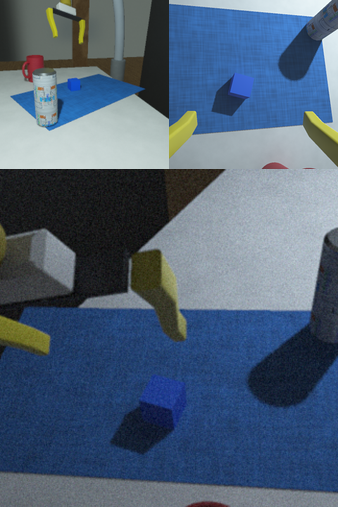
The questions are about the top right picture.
What distance separates the block seen at 241,86 from the camera in m? Digits only. Answer: 0.322
What distance separates the spot at pixel 309,13 from the camera in m? Digits only. Answer: 0.435
What distance separates the spot at pixel 305,51 from the camera in m? Digits only. Answer: 0.412
What distance separates the spot at pixel 279,146 from the camera in m? Digits only. Answer: 0.360
What distance separates the spot at pixel 312,6 from the camera in m? Digits only. Answer: 0.441
